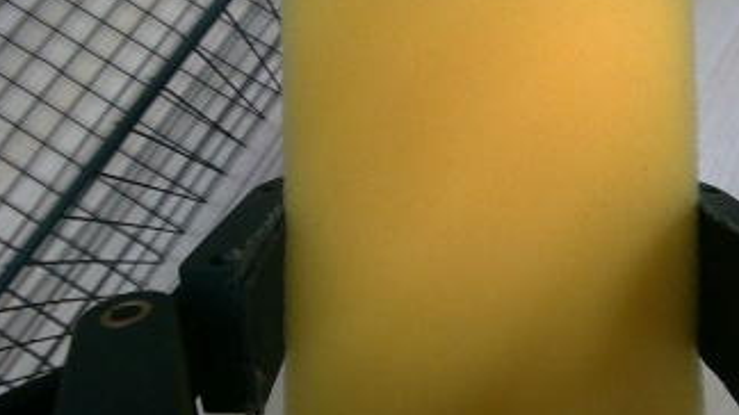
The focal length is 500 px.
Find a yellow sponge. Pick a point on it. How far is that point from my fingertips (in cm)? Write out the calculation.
Where the fingertips would meet: at (480, 204), depth ≈ 11.4 cm
Yellow sponge: at (486, 194), depth ≈ 7.2 cm
Ahead = object depth - fingertip depth = 7.2 - 11.4 = -4.2 cm
Right of the fingertips ≈ -0.2 cm
Down from the fingertips ≈ -0.4 cm
Straight-line distance = sqrt(ahead^2 + right^2 + down^2) = sqrt((-4.2)^2 + (-0.2)^2 + (-0.4)^2) = 4.2 cm
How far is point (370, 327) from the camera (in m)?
0.073
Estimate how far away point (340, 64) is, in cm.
7.2
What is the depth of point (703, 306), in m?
0.078
